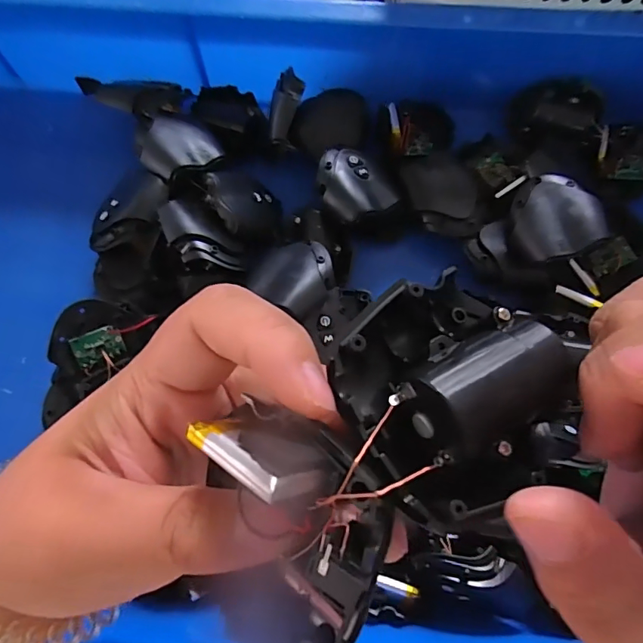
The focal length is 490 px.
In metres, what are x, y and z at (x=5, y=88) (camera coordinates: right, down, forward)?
(-0.236, -0.174, 0.363)

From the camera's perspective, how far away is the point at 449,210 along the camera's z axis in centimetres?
32.0

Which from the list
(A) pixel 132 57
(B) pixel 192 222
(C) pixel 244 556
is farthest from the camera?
(A) pixel 132 57

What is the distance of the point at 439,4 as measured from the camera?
0.300 m

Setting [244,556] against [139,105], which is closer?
[244,556]

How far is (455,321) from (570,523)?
56 mm

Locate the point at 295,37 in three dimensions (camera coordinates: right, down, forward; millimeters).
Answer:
(-17, -183, 313)

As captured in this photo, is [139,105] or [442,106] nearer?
[139,105]

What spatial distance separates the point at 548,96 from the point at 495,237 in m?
0.102

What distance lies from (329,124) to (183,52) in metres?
0.107

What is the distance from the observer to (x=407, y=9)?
0.983 ft

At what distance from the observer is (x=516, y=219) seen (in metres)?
0.309

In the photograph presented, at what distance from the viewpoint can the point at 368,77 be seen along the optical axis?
0.345m

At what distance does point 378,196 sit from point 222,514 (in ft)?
0.796

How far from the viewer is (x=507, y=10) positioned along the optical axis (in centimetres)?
29.9

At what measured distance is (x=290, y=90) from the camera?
311 mm

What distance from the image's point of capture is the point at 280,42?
0.316 m

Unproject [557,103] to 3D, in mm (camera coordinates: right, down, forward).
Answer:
(159, -147, 328)

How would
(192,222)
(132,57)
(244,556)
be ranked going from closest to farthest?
(244,556), (192,222), (132,57)

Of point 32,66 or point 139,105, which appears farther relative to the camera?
point 32,66

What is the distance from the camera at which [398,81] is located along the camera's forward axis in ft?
1.134

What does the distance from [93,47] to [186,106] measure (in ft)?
0.225

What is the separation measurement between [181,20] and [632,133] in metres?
0.315
